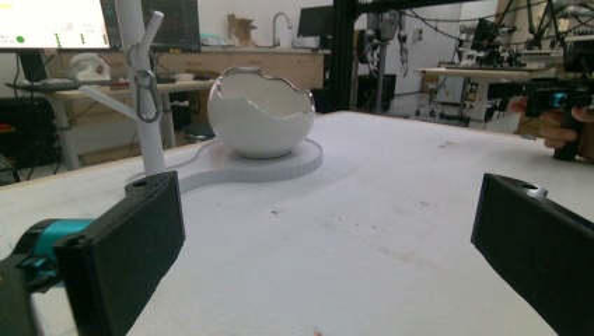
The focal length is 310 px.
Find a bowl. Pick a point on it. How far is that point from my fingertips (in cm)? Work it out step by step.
Where the fingertips would meet: at (323, 188), depth: about 11.4 cm
Bowl: at (257, 130), depth: about 34.2 cm
Ahead = object depth - fingertip depth = 34.2 - 11.4 = 22.8 cm
Right of the fingertips: about -5.5 cm
Down from the fingertips: about -4.9 cm
Straight-line distance = sqrt(ahead^2 + right^2 + down^2) = sqrt(22.8^2 + (-5.5)^2 + (-4.9)^2) = 24.0 cm
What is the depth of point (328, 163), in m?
0.41
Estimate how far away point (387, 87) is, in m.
3.91
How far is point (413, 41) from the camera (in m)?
4.19
